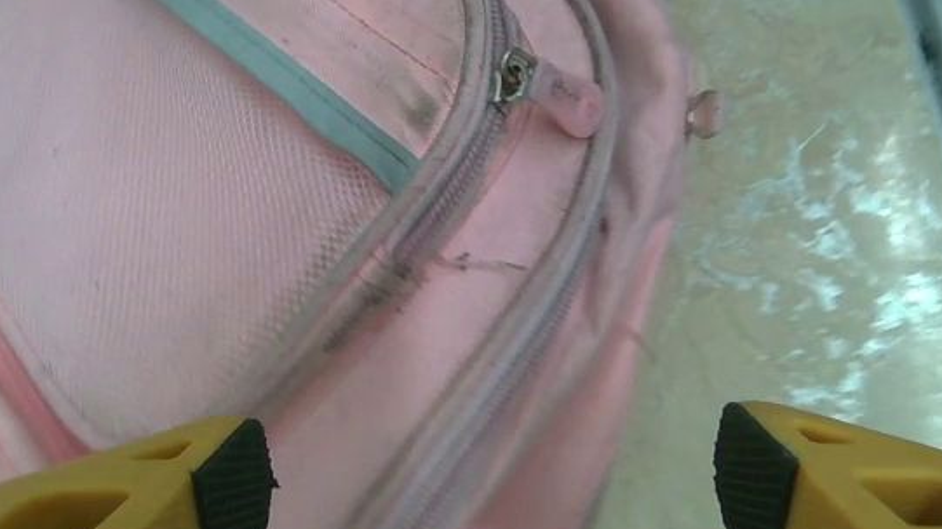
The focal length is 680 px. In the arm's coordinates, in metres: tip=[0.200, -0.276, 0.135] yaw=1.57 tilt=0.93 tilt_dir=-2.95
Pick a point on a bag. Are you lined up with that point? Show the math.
Bag: pixel (316, 101)
Spot straight below the gripper: (584, 480)
Offset right in the picture ~ -0.050 m
Offset up in the picture ~ 0.079 m
Picture right, in the arm's axes = (cos(yaw), sin(yaw)) = (cos(1.57), sin(1.57)) = (0.001, 1.000)
Picture up, in the arm's axes = (-sin(yaw), cos(yaw)) = (-1.000, 0.001)
Move = offset right * picture right + offset up * picture up = -0.050 * (0.001, 1.000) + 0.079 * (-1.000, 0.001) = (-0.079, -0.050) m
Goal = tip + move = (0.200, -0.276) + (-0.079, -0.050) = (0.121, -0.326) m
Length of the move = sqrt((-0.079)**2 + (-0.050)**2) = 0.093 m
Lined up (within 0.02 m)? 0.093 >= 0.02, so no
